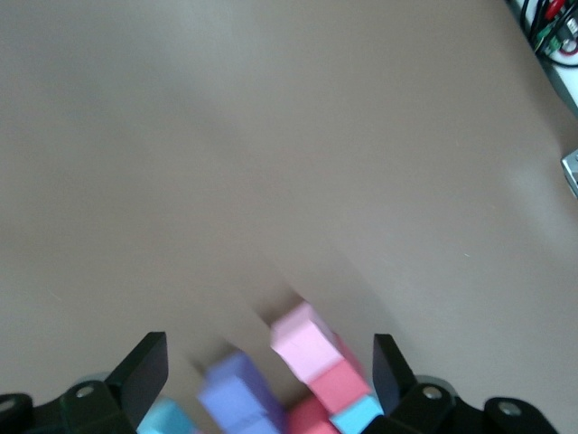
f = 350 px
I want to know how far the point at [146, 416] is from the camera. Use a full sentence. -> The distance from the camera to the point at [146, 416] is 510 mm.
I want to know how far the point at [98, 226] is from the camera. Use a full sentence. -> The distance from the camera to the point at [98, 226] is 459 mm.
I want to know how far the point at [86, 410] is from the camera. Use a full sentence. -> The distance from the camera to the point at [86, 410] is 94 mm.
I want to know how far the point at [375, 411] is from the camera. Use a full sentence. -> The distance from the camera to the point at [375, 411] is 428 mm.
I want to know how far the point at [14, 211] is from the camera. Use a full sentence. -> The distance from the camera to the point at [14, 211] is 454 mm.
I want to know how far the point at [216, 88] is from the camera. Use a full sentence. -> The distance from the camera to the point at [216, 88] is 432 mm.
